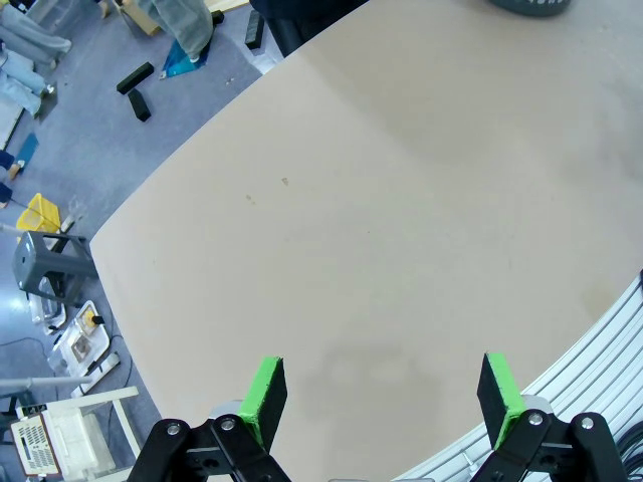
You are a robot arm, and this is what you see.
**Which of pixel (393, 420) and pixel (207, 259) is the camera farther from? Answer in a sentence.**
Pixel (207, 259) sits farther back.

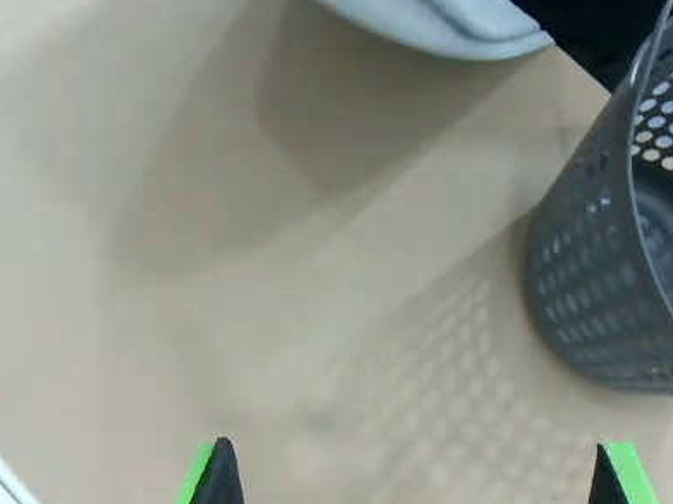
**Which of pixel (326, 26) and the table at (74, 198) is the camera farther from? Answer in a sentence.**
Pixel (326, 26) sits farther back.

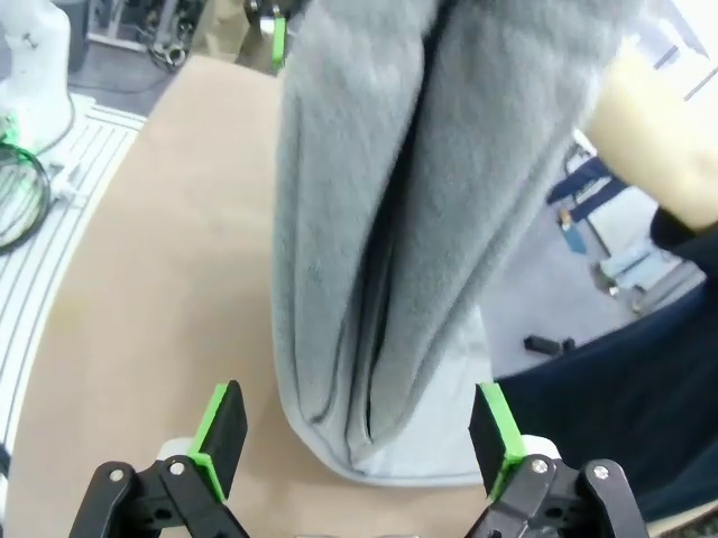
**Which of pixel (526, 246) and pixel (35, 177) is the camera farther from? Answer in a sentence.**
Pixel (526, 246) sits farther back.

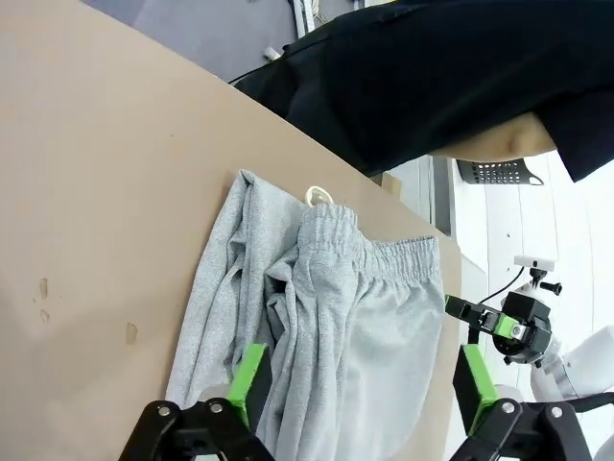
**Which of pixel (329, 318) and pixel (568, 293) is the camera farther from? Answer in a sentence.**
Pixel (568, 293) sits farther back.

